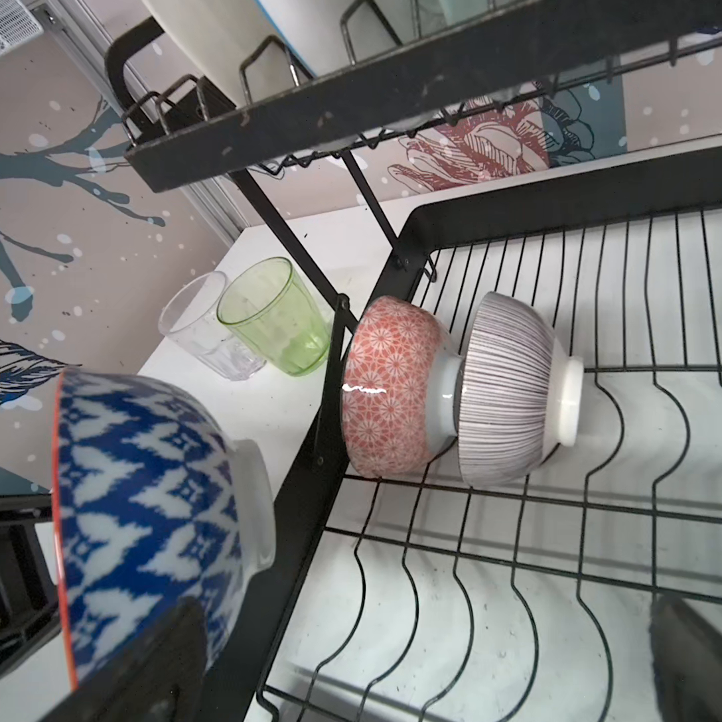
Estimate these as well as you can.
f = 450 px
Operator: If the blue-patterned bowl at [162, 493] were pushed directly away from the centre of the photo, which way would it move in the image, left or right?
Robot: left
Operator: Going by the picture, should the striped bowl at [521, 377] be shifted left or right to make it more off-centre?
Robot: right
